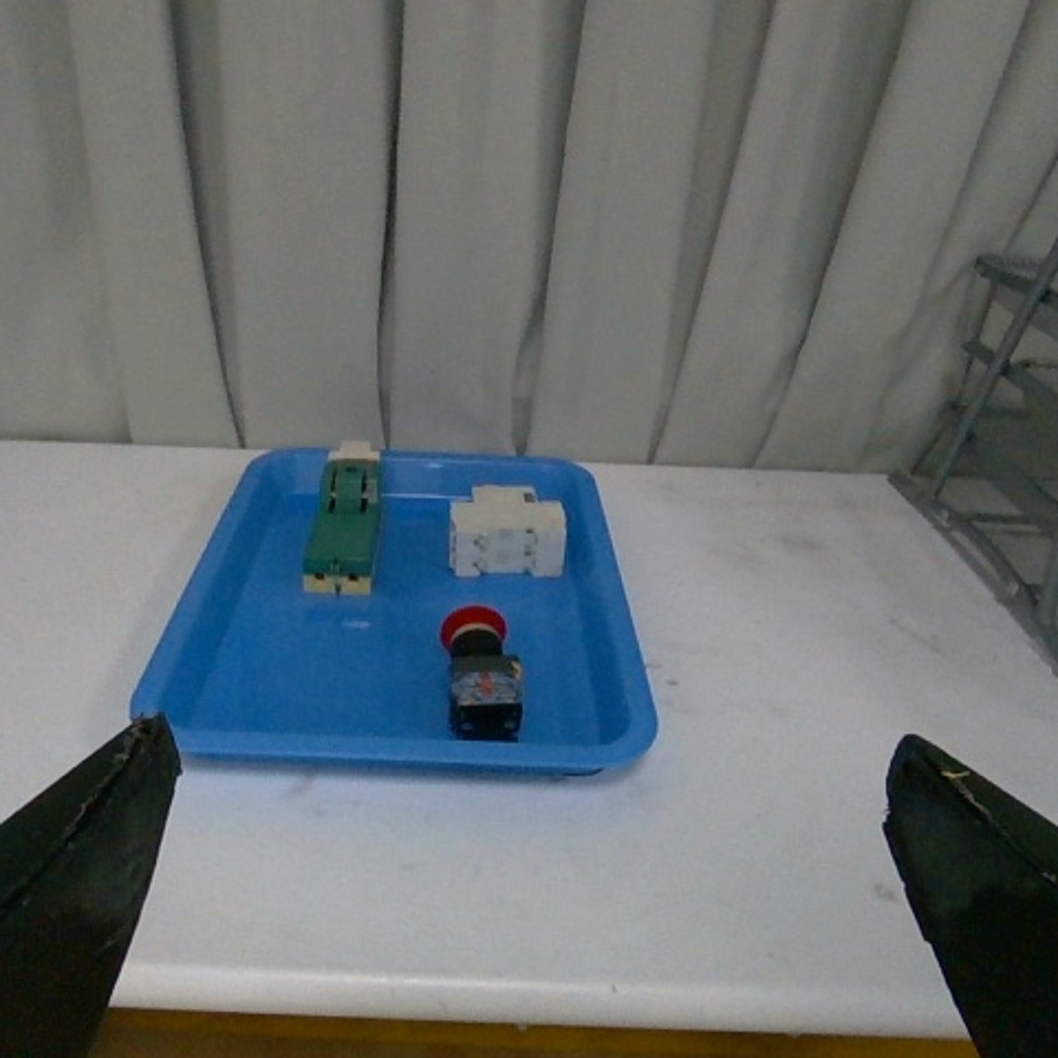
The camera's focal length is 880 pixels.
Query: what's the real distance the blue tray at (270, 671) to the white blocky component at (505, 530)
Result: Straight-line distance, the blue tray at (270, 671) to the white blocky component at (505, 530): 18 cm.
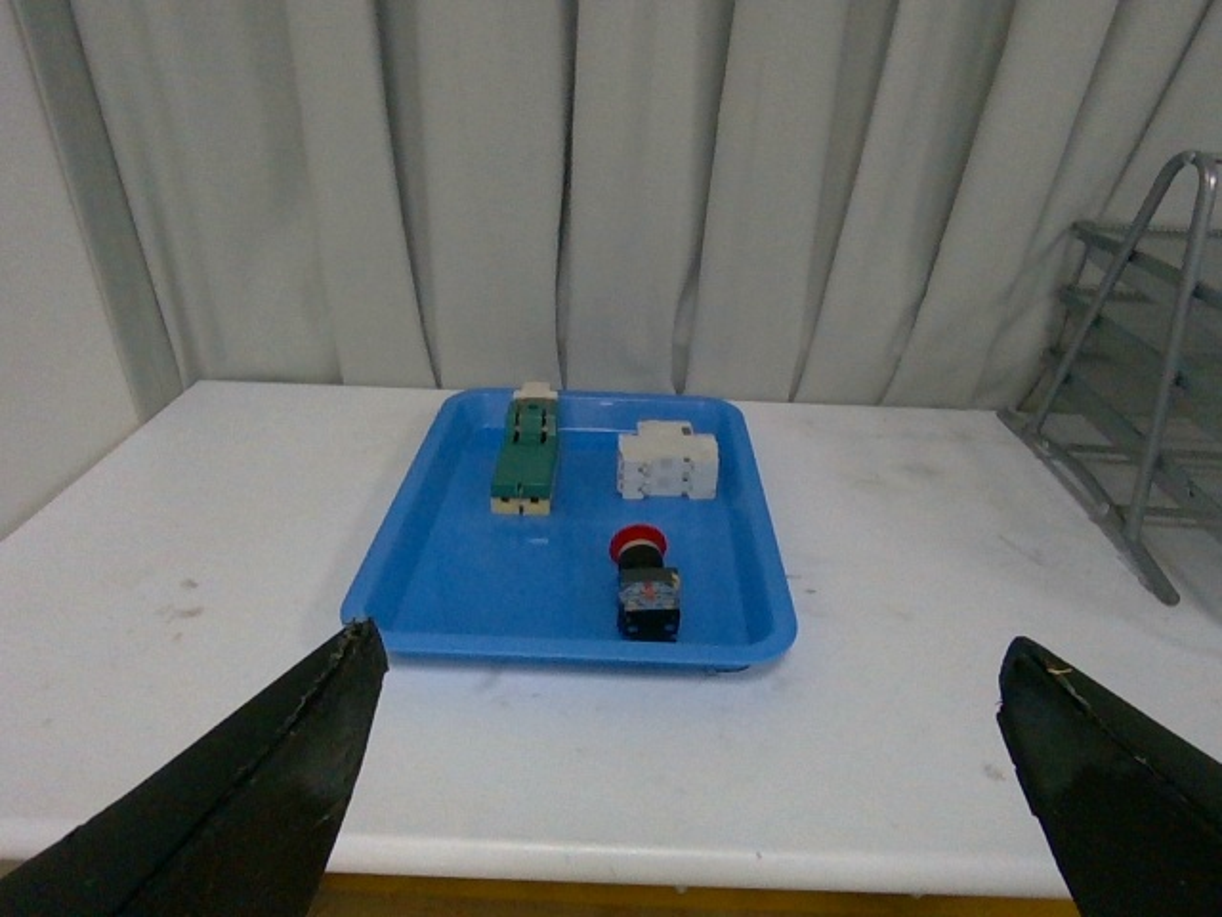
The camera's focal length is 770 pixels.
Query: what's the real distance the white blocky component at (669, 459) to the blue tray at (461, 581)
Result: Straight-line distance, the white blocky component at (669, 459) to the blue tray at (461, 581): 19 cm.
